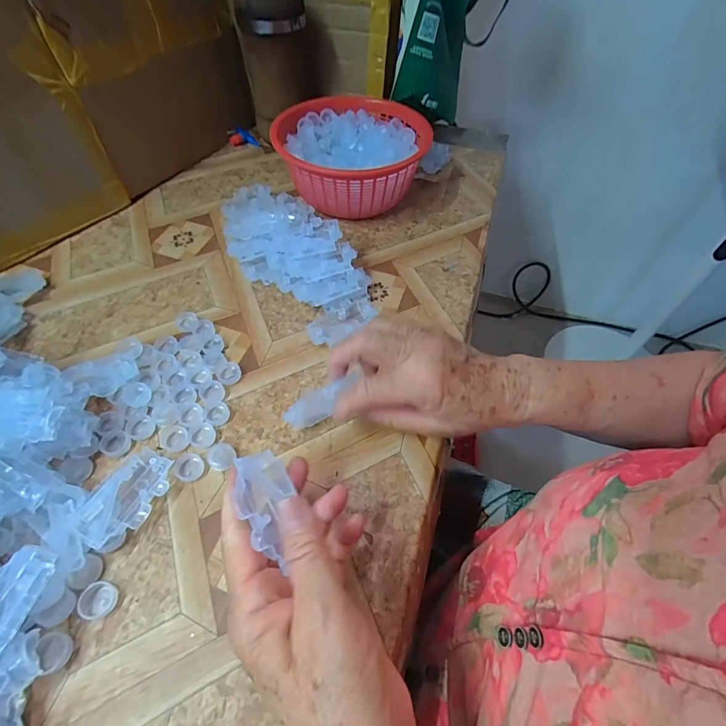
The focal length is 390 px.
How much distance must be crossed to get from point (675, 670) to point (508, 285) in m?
1.63

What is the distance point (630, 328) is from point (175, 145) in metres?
1.53

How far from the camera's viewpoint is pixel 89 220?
0.47 meters

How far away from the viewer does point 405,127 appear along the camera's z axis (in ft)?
1.75

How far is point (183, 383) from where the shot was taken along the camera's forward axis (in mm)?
346

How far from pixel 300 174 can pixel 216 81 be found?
26.9 centimetres

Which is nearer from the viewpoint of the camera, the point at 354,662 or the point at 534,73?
the point at 354,662

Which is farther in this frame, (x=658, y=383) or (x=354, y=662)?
(x=658, y=383)

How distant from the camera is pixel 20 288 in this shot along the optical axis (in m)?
0.40

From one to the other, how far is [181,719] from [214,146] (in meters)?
0.66

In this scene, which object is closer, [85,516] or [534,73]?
[85,516]

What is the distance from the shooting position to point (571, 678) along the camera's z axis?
0.20 m

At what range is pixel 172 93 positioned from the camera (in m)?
0.52

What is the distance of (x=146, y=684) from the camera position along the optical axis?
0.23 meters

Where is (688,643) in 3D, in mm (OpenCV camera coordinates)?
(139, 119, 167)

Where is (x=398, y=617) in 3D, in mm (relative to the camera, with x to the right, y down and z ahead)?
(23, 163, 252)

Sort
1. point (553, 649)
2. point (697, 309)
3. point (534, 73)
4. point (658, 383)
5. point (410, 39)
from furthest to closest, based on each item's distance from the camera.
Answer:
point (697, 309)
point (534, 73)
point (410, 39)
point (658, 383)
point (553, 649)

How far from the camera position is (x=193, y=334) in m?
0.38

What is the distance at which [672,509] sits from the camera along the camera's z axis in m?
0.21

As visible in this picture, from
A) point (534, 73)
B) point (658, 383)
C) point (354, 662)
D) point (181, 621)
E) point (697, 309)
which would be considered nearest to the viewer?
point (354, 662)

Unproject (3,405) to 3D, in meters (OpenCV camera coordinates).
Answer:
(-0.240, 0.028, 0.263)

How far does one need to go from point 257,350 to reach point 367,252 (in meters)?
0.18

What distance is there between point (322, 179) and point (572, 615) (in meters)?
0.44
